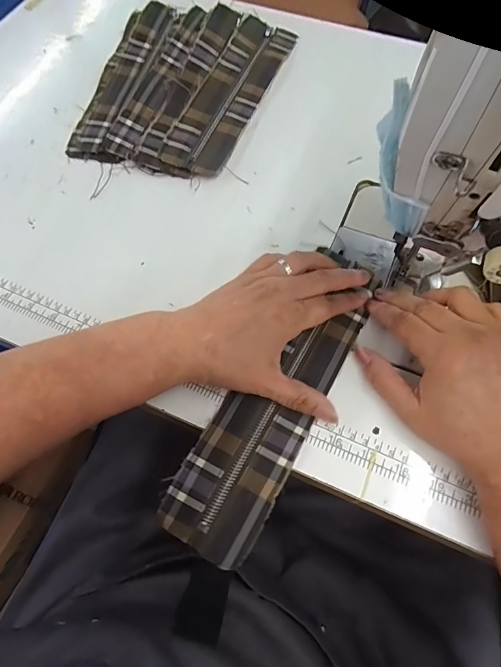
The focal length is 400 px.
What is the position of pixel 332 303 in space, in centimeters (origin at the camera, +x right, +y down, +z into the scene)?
(6.5, -2.4, 31.9)

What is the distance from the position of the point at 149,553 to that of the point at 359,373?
0.891 ft

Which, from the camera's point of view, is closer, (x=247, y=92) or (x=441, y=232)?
(x=441, y=232)

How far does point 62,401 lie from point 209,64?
40.5 cm

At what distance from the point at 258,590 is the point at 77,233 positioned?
0.356 m

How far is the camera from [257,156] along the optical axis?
16.44 inches

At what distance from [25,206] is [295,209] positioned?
0.265 m

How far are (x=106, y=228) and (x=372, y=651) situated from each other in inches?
18.39

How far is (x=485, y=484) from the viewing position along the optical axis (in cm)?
25.3

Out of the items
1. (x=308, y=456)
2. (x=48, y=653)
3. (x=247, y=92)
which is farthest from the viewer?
(x=247, y=92)

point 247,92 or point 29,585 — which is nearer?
point 29,585

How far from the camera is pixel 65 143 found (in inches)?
16.97

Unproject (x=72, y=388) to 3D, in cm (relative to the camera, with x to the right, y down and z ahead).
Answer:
(-11.3, 3.5, 25.5)

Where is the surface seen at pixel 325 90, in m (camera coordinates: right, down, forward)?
(0.083, -0.269, 0.446)

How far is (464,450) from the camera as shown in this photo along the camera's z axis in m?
0.261

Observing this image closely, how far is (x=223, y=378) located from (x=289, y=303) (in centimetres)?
7.3

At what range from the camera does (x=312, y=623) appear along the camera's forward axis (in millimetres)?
337

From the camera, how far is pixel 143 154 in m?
0.412

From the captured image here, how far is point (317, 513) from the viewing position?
49.7cm

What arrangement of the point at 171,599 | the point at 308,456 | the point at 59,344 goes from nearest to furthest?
the point at 59,344
the point at 308,456
the point at 171,599

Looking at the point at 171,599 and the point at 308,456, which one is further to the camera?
the point at 171,599

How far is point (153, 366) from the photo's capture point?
0.269 m

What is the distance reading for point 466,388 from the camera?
260 millimetres
